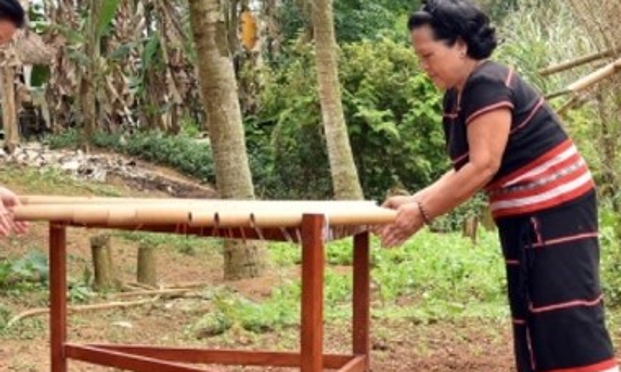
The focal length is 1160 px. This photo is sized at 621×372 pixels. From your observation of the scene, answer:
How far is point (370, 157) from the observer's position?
15910mm

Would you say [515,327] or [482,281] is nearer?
[515,327]

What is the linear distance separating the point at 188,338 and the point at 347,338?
0.93m

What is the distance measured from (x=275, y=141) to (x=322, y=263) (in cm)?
1317

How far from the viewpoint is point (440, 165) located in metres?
16.3

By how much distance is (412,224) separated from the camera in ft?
13.3

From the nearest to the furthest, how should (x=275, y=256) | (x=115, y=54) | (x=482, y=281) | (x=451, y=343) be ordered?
(x=451, y=343) < (x=482, y=281) < (x=275, y=256) < (x=115, y=54)

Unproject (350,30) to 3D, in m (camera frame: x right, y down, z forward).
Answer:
(0.81, -3.15, 23.45)

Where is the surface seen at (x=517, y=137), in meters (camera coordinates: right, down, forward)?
(0.72, -0.17, 4.03)

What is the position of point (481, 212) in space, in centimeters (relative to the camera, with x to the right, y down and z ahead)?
(206, 32, 1402)

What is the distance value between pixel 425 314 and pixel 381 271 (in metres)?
2.31

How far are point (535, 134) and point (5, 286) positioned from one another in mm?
5423

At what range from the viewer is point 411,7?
25.2 metres

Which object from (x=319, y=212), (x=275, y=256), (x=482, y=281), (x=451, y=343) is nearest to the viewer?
(x=319, y=212)

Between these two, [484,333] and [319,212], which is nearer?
[319,212]

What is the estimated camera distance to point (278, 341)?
656 cm

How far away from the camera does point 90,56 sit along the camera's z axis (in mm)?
17789

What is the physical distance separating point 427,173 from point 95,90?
7600 mm

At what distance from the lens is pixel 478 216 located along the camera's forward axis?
1379 cm

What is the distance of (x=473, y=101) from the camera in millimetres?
3943

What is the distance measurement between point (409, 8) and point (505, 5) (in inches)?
242

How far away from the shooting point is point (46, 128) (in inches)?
883
